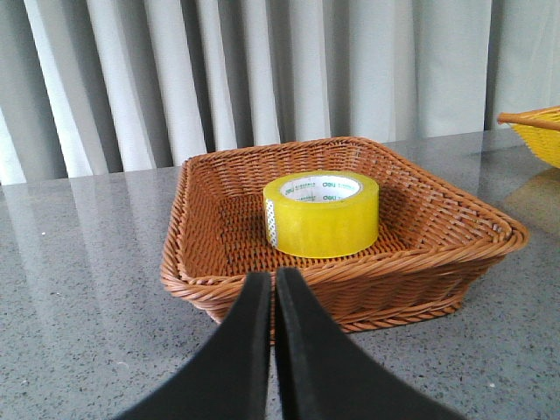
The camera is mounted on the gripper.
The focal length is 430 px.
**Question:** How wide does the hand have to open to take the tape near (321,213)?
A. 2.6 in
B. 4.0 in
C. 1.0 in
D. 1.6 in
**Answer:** B

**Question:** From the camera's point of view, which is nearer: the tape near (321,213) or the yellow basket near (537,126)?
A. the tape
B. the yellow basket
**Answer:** A

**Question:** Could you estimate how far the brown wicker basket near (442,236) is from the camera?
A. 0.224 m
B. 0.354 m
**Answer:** B

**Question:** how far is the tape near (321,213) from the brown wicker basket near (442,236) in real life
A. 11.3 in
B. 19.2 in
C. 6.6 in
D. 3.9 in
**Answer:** D

